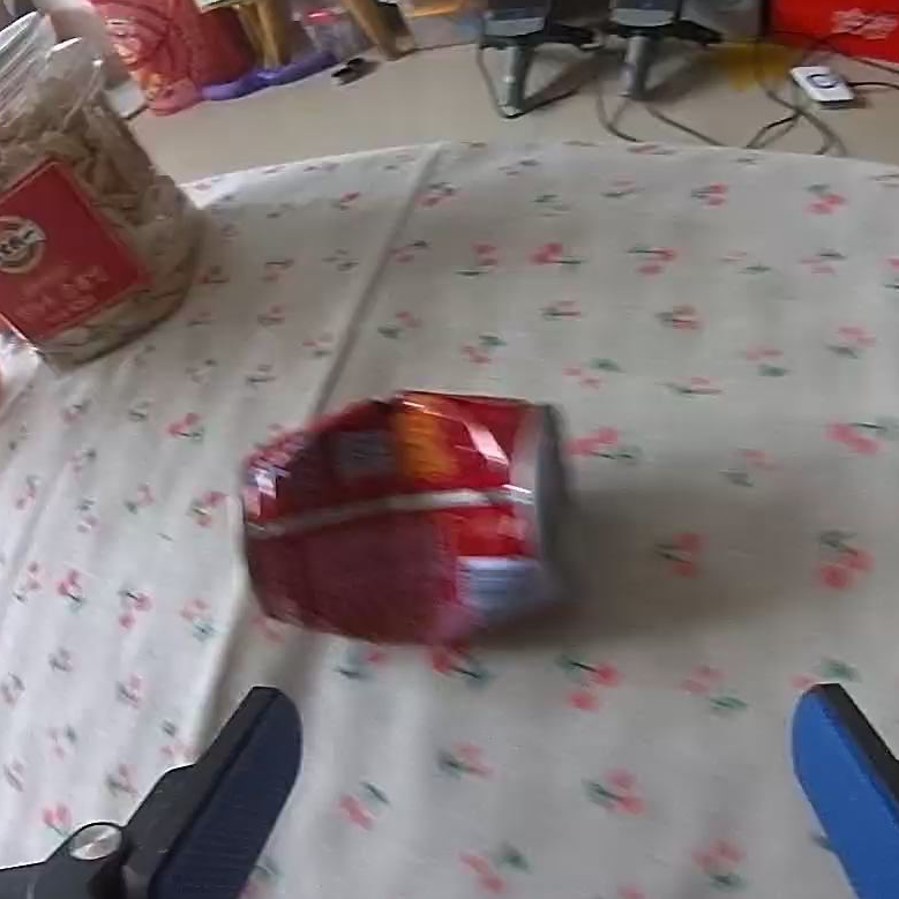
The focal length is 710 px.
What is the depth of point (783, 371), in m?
0.214
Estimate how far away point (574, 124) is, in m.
0.818
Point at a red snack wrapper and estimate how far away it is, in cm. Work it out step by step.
Pixel: (405, 518)
Edges: (399, 642), (408, 393)
Size in pixels = sqrt((408 - 399)**2 + (642 - 393)**2) = 249 px
Physical size ~ 6.4 cm
Distance from the camera = focal length * physical size / size in pixels = 710 * 6.4 / 249 = 18.2 cm
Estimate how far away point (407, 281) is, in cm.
25.6
